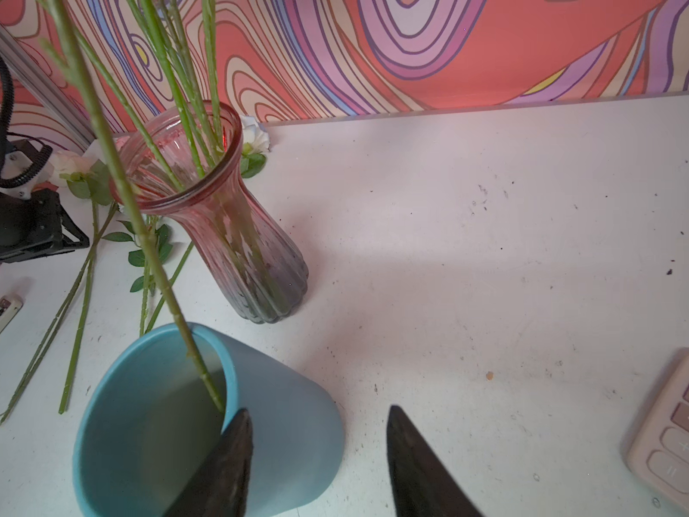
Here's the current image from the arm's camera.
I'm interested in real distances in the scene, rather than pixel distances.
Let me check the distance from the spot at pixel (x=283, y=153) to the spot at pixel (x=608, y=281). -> A string stretched from the spot at pixel (x=283, y=153) to the spot at pixel (x=608, y=281) would measure 0.47 m.
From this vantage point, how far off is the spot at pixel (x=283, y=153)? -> The camera sees the spot at pixel (x=283, y=153) at a depth of 0.51 m.
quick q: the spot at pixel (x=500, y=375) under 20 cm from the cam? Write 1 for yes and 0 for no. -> 0
